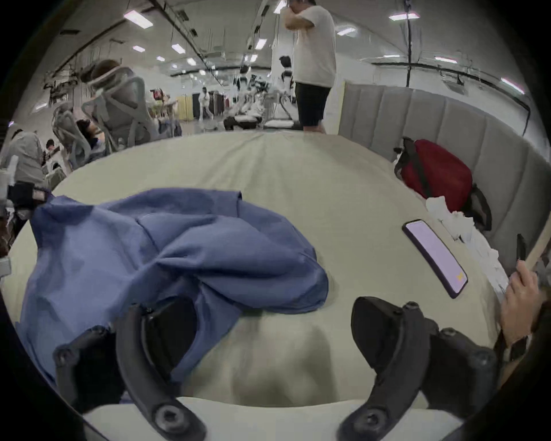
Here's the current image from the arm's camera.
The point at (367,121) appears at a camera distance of 61.0 cm.
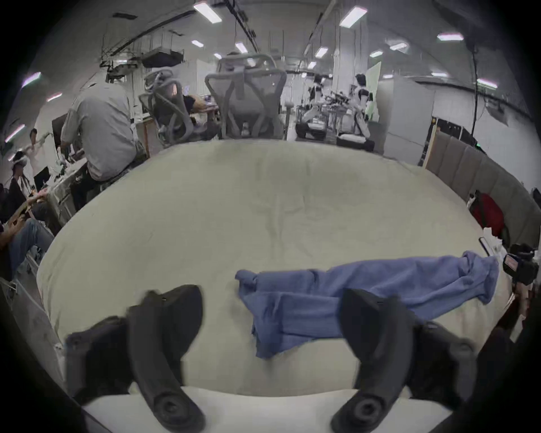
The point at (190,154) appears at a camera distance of 74.4 cm.
